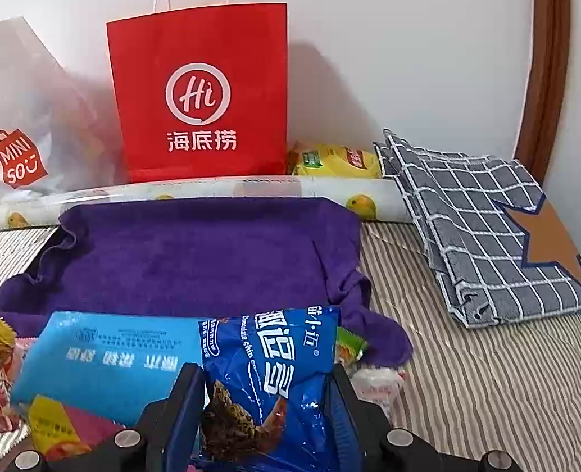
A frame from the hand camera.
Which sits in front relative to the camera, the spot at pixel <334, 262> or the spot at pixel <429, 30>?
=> The spot at pixel <334, 262>.
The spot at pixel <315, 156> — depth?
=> Roughly 19.7 inches.
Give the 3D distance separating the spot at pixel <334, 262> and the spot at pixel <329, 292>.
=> Roughly 1.4 inches.
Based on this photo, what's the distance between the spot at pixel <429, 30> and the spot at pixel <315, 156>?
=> Roughly 11.8 inches.
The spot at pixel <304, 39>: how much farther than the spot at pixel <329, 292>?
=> Roughly 7.0 inches.
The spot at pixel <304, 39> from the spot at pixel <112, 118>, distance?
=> Roughly 12.8 inches.
